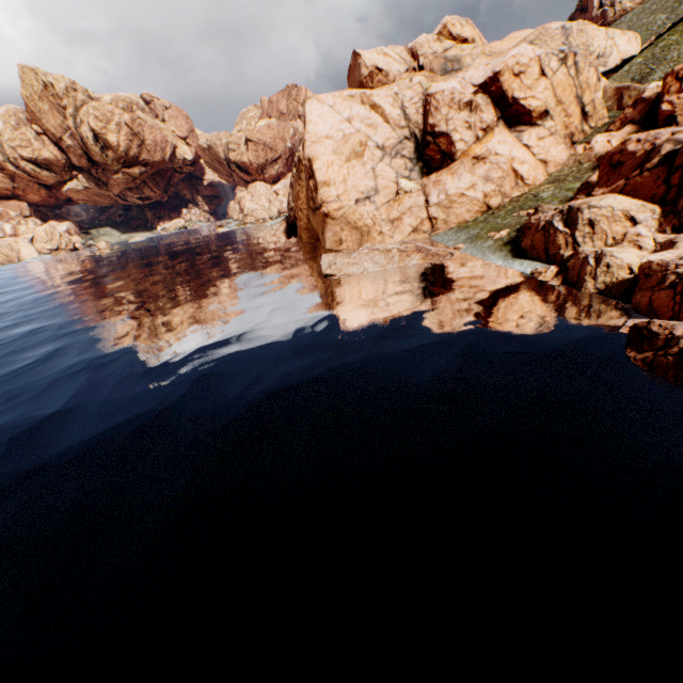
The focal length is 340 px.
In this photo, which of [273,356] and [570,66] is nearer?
[273,356]

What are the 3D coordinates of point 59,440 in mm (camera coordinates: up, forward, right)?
(-4252, 14711, -12160)

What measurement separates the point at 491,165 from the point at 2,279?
90.9 m

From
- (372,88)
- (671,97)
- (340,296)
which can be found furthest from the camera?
(372,88)

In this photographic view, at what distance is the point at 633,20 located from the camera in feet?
254

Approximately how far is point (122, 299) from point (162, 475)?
105 feet

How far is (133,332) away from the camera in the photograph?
2645cm

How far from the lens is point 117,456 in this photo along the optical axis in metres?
13.2

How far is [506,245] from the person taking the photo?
31.0 m

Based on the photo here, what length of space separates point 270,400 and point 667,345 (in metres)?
16.0

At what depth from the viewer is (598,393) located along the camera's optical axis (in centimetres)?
1252

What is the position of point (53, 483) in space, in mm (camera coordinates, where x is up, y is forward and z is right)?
(-5130, 12297, -10356)

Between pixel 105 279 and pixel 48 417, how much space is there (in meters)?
42.3

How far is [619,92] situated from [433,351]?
6532 cm

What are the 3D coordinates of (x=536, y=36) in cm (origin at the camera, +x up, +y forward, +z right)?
(4182, 4688, 2673)

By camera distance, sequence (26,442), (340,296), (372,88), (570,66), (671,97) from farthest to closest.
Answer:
(372,88) → (570,66) → (671,97) → (340,296) → (26,442)

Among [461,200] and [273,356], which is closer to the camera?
[273,356]

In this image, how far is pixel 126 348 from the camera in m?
23.5

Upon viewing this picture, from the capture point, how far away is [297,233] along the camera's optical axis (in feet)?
201

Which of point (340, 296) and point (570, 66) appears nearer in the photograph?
point (340, 296)

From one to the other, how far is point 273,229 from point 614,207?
176 feet

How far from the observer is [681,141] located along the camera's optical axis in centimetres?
2203

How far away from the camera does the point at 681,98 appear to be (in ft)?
123
